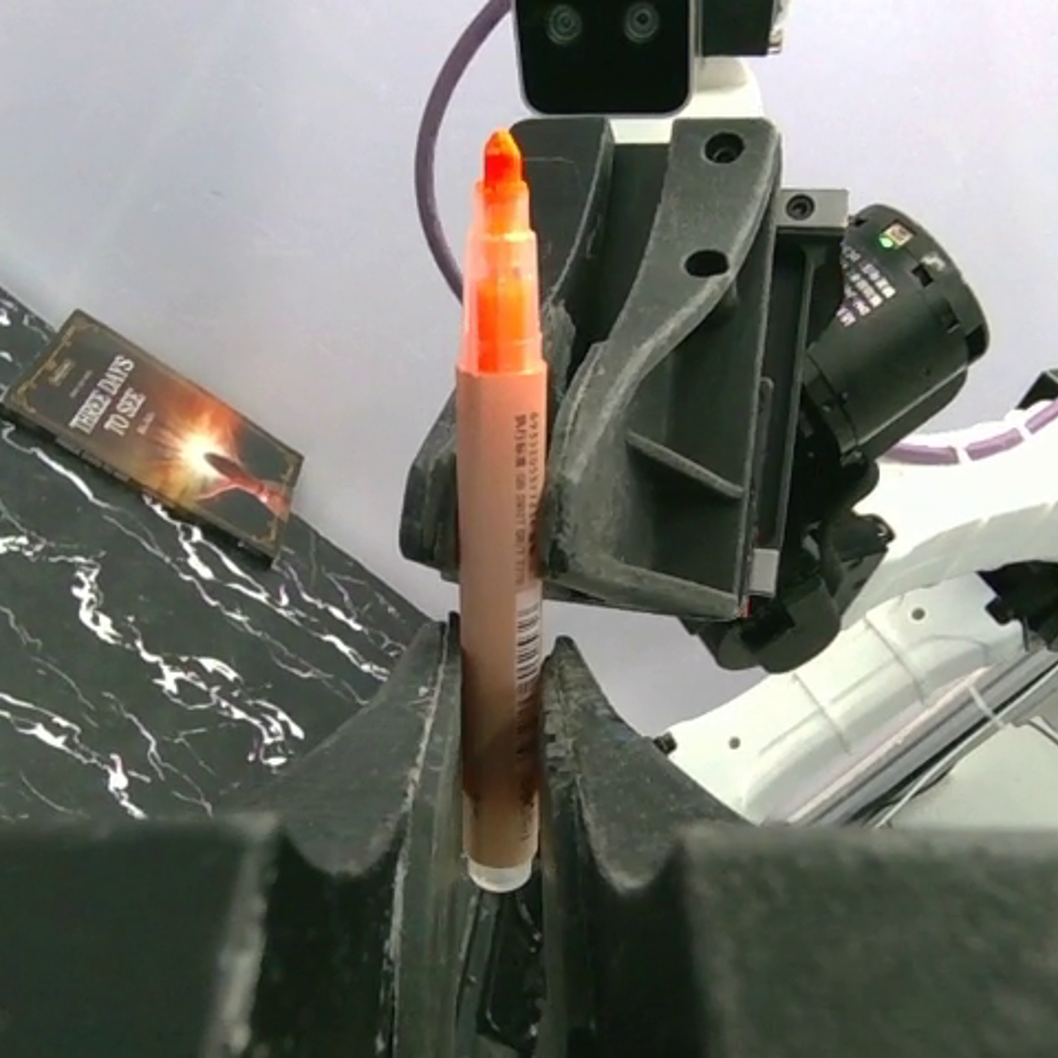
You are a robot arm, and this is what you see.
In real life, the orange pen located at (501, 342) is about 0.095 metres long.
